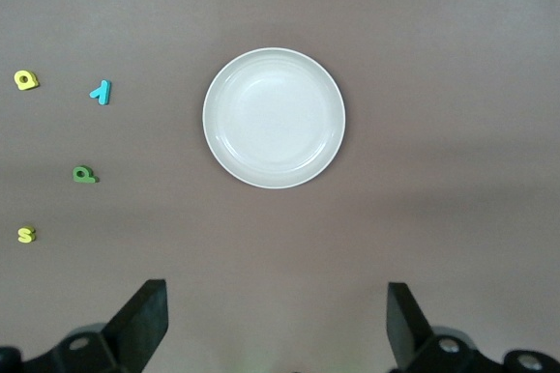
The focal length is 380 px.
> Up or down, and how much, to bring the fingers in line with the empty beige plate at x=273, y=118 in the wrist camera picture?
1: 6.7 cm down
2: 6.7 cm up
2
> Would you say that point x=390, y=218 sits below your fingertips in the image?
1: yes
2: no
2
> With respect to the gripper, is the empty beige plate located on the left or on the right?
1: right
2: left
2
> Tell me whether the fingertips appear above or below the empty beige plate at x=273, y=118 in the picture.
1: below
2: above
1
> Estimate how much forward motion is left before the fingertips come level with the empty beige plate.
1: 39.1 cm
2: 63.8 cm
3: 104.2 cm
1
